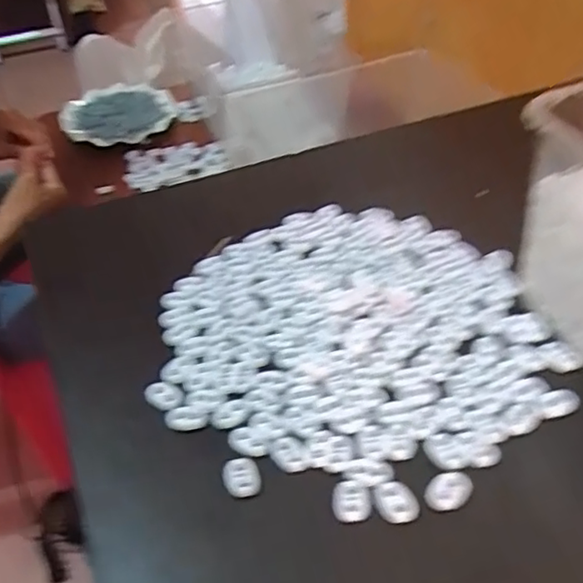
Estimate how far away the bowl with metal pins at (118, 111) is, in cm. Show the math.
Endpoints: (58, 120), (179, 110)
True span ≈ 20.8 cm
Span in pixels = √((179 − 58)² + (120 − 110)²) = 121 px
Focal length ≈ 630 px
Distance from the camera = focal length × true span / span in pixels = 630 × 20.8 / 121 = 108.3 cm
